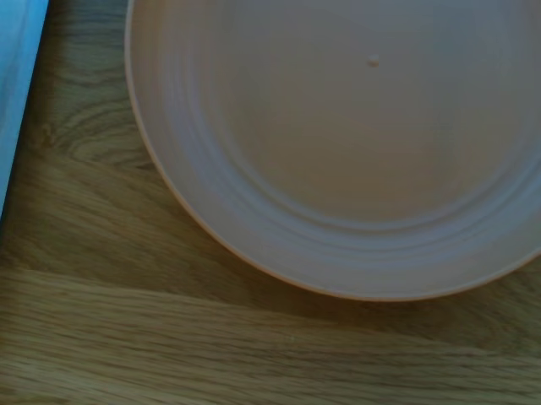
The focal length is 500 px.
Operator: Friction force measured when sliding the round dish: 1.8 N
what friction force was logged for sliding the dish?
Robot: 1.8 N
Operator: Distance of the plate located at (x=355, y=143) from the lens (m)?
Robot: 0.228 metres
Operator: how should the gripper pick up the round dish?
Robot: Pinch it by the rim
Operator: how far is it the plate located at (x=355, y=143) to pixel (x=405, y=210)
Give it in m.
Robot: 0.037 metres
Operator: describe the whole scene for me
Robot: A round, pale plate-like dish with a raised ring and a small bump near its middle sits on a wood-grain surface, cut off by the top and right of the frame. At the upper left there's the edge of something light blue. The image is dim and a bit soft.
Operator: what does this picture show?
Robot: A pale round plate-like dish on a wooden surface, with part of a light blue object at the left edge.
